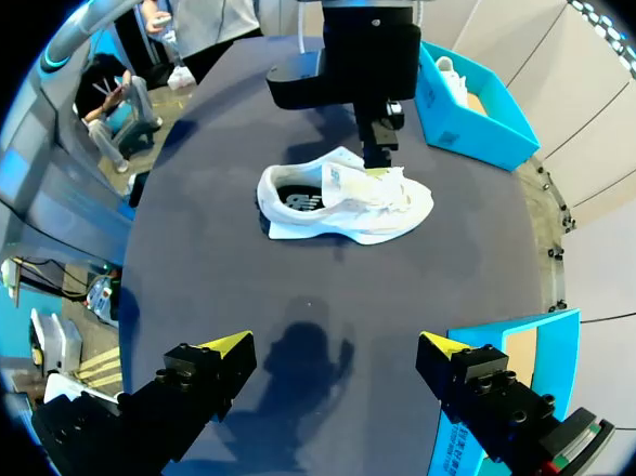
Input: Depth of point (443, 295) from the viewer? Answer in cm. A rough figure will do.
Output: It's about 35 cm away.
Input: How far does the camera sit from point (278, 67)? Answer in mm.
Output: The depth is 150 mm.
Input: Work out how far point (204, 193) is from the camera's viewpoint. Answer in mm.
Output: It's roughly 401 mm from the lens.
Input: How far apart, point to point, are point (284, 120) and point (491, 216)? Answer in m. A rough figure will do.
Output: Just about 0.52 m.
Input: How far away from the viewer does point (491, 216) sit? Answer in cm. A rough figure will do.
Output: Its depth is about 41 cm.
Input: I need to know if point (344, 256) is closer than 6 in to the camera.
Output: no
